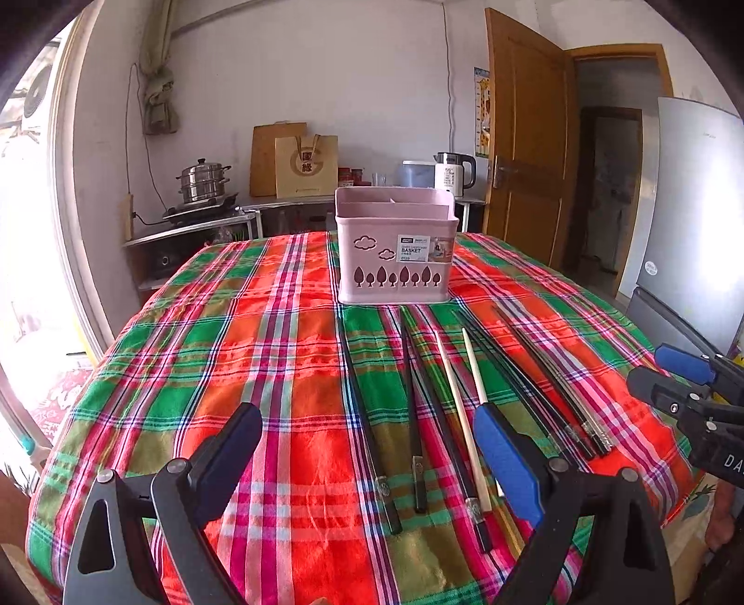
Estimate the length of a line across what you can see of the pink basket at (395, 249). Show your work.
Physical span: about 13.7 cm
Edge pixels: (339, 246), (453, 243)
Apparent span = sqrt((453 - 339)^2 + (246 - 243)^2) = 114 px
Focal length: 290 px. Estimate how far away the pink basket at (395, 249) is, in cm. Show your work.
Depth = focal length * physical span / apparent span = 290 * 13.7 / 114 = 34.9 cm
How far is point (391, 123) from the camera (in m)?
1.388
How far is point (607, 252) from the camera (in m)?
2.733
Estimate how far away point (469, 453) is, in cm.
17.6
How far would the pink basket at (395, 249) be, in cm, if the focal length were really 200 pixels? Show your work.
Depth = focal length * physical span / apparent span = 200 * 13.7 / 114 = 24.0 cm
